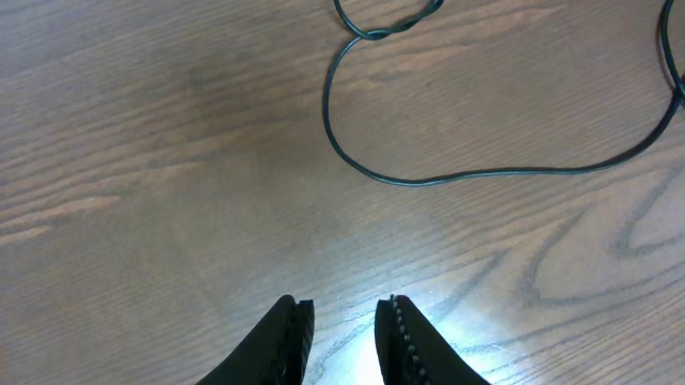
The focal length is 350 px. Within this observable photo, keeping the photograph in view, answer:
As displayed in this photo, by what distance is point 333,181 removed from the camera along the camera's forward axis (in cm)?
30.3

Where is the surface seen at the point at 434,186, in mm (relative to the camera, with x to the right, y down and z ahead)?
(78, -5, 307)

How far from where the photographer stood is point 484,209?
0.306m

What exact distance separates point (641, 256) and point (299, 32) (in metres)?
0.369

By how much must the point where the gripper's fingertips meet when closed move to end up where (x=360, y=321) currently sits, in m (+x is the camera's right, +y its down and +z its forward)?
(0.013, 0.074, 0.194)

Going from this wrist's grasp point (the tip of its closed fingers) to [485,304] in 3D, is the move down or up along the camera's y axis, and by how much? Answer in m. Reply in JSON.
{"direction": "down", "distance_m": 0.062}

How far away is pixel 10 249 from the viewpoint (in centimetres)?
28.4

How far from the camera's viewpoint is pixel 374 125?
0.311 meters

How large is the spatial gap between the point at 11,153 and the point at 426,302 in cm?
37.5

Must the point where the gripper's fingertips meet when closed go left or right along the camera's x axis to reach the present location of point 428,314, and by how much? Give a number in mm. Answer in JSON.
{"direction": "right", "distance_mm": 71}

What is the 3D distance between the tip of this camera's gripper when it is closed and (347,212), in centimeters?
20.6

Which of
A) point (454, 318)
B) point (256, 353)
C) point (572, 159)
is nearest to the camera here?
point (256, 353)

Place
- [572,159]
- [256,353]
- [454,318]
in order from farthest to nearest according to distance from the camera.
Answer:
1. [572,159]
2. [454,318]
3. [256,353]

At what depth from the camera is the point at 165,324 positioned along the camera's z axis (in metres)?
0.282

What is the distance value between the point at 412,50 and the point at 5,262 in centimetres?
39.1

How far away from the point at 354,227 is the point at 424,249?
0.063m

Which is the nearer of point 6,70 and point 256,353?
point 256,353

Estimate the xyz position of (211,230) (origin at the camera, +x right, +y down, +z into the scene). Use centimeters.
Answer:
(-11.3, 3.2, 29.3)

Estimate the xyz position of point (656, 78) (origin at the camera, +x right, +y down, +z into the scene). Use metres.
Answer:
(0.297, -0.109, 0.329)

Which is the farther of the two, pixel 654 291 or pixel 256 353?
pixel 654 291

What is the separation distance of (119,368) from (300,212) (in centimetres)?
19.1

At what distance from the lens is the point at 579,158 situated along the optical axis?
1.036 feet

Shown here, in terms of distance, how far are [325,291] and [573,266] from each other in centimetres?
21.8

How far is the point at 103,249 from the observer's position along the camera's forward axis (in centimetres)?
28.7

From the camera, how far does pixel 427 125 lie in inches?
12.33

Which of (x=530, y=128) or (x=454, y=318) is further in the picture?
(x=530, y=128)

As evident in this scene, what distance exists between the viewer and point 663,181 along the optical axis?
0.317 m
